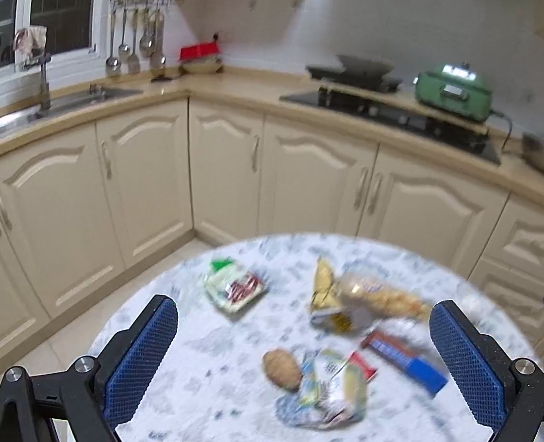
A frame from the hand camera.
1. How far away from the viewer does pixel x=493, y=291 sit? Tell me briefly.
About 0.796m from the camera.
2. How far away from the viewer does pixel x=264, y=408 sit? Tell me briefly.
About 0.280m from the camera.
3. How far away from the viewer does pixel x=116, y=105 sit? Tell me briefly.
About 0.978m from the camera.
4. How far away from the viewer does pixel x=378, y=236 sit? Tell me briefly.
About 0.992m from the camera.
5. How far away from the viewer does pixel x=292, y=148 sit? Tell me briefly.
About 1.050m from the camera.
